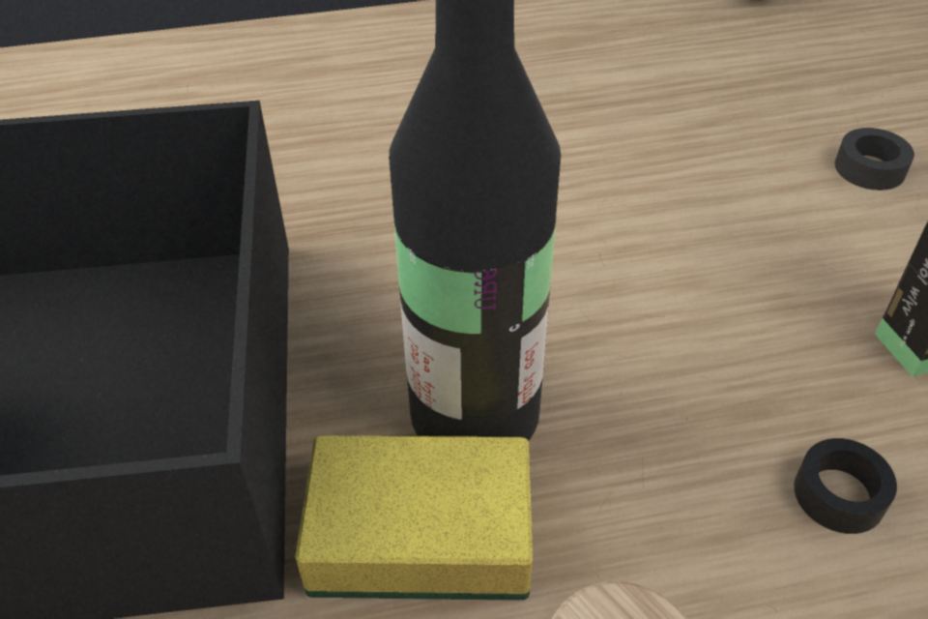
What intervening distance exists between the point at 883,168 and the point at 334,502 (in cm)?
46.3

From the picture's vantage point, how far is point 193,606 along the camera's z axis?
0.460m

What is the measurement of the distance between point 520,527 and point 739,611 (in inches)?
4.64

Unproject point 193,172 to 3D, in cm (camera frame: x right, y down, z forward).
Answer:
(-16.9, -8.5, 58.1)

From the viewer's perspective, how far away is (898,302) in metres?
0.554

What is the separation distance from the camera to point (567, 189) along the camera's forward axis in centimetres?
68.5

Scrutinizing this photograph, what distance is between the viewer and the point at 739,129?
28.88 inches

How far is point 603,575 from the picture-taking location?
473 millimetres

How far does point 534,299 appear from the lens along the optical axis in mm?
441

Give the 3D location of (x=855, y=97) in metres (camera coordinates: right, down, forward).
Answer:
(0.321, -0.174, 0.762)

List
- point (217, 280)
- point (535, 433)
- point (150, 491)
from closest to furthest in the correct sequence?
point (150, 491) < point (535, 433) < point (217, 280)

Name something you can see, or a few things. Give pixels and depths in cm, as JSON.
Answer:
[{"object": "sponge", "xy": [417, 518], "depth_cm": 45.2}]

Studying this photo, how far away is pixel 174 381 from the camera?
559 mm

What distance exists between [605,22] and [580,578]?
55.1 centimetres

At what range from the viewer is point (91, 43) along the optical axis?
831 millimetres

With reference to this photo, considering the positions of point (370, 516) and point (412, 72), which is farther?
point (412, 72)

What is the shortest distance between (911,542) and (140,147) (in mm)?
487

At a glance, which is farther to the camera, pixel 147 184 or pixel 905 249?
pixel 905 249
